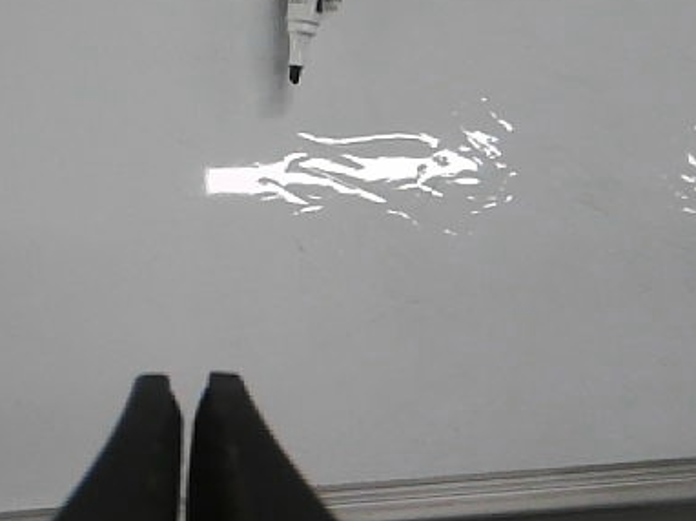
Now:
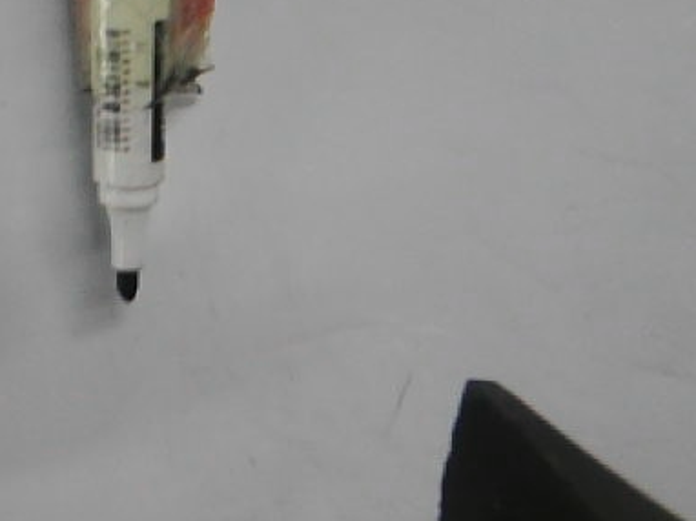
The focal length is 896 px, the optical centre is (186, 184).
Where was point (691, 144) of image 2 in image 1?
[611, 71]
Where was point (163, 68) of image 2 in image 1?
out of view
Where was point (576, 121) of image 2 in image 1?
[542, 47]
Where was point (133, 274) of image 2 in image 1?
[299, 67]
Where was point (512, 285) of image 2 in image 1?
[504, 134]
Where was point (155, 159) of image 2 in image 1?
[317, 10]
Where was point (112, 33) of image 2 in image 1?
out of view
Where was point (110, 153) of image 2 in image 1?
[296, 4]
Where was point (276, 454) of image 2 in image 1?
[360, 208]
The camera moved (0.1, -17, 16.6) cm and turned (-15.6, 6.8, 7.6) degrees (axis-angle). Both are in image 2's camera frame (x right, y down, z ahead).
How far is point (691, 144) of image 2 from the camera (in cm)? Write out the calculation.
Match in image 1: (611, 71)
Lens distortion: small
With the camera's turn undone = (611, 71) rotated by (15.6, -6.8, -7.6) degrees = (480, -232)
Shift in y = -232 - 144 = -376 px
Pixels from centre = -232 - 184 = -416 px
Depth = (focal length * move down - pixels from centre * move ahead) / shift = (896 * (-17) - (-416) * 16.6) / (-376) = (-15232 - (-6905.6)) / (-376) = -8326.4 / (-376) = 22.1 cm
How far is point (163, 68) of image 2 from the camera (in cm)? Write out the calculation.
Match in image 1: out of view, so can't triangulate
Estimated depth ~ 17.7 cm
